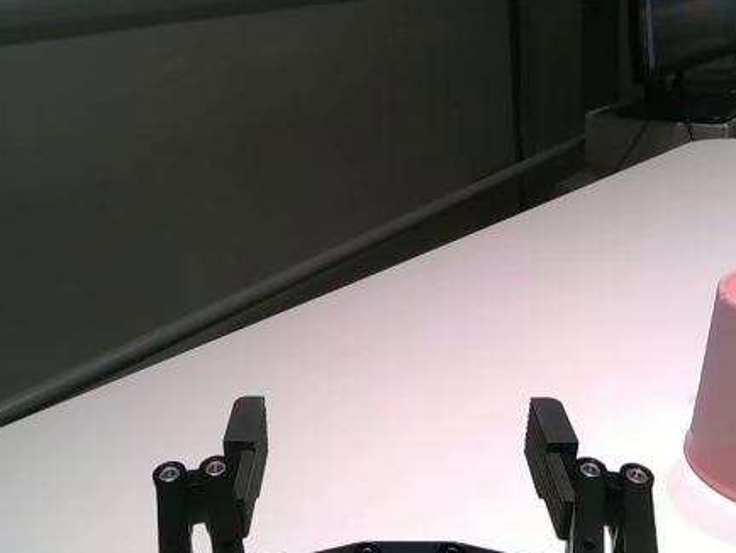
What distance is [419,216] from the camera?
1.019 meters

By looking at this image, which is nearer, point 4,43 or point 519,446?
point 519,446

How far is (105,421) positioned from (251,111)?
2.224ft

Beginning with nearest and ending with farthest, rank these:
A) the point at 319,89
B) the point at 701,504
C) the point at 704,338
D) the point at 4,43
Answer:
the point at 701,504 → the point at 704,338 → the point at 4,43 → the point at 319,89

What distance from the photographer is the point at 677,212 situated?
0.587 metres

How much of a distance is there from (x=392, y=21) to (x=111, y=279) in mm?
650

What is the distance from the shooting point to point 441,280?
0.506m

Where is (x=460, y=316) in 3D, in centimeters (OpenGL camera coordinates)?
(6.2, -2.6, -45.1)

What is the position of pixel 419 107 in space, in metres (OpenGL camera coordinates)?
(0.097, 0.319, -1.240)

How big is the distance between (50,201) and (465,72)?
847 mm

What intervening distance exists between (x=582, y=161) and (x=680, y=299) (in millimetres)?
949

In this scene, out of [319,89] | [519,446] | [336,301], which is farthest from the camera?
[319,89]

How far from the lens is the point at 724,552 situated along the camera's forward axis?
0.256 meters

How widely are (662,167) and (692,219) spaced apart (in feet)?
0.568

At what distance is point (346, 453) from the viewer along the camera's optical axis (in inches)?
13.04

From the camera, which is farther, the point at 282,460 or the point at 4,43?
the point at 4,43

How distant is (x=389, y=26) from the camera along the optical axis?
1138 mm

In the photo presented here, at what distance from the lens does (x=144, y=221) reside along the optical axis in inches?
34.81

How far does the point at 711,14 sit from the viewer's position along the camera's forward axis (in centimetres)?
116.1

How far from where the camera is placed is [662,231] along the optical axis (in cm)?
55.3

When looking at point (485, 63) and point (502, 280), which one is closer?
point (502, 280)

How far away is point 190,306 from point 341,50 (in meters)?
0.478

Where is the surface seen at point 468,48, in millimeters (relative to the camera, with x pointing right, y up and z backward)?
(202, 457, -1305)
